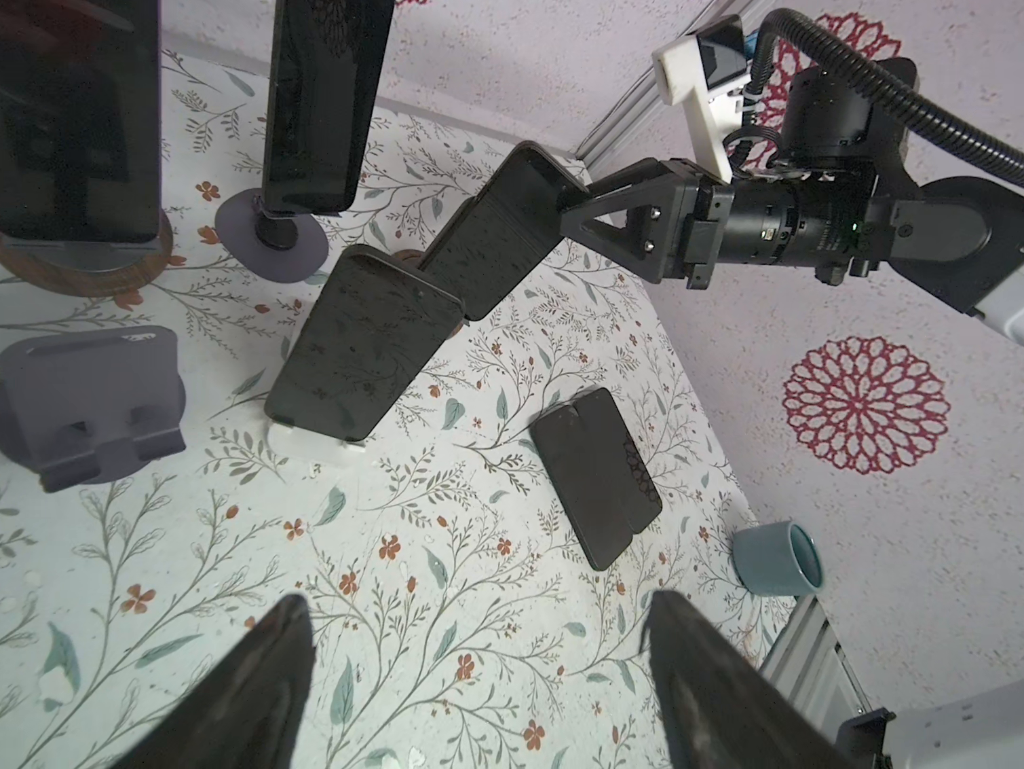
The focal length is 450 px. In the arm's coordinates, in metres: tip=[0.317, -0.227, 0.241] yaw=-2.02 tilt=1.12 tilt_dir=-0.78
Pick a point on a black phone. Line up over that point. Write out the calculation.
Black phone: pixel (500, 235)
Where the gripper would land: (247, 649)
Offset right in the image ≈ 0.094 m
Offset up in the image ≈ 0.254 m
Image right, in the arm's axes = (cos(yaw), sin(yaw)) = (cos(-2.02), sin(-2.02)) = (-0.434, -0.901)
Image up, in the arm's axes = (-sin(yaw), cos(yaw)) = (0.901, -0.434)
Move = offset right * image right + offset up * image up = 0.094 * (-0.434, -0.901) + 0.254 * (0.901, -0.434) = (0.188, -0.195) m
New position = tip + move = (0.317, -0.227) + (0.188, -0.195) = (0.505, -0.422) m
Distance to move = sqrt(0.188^2 + (-0.195)^2) = 0.271 m
Lined up before moving (within 0.02 m)? 0.271 >= 0.02, so no
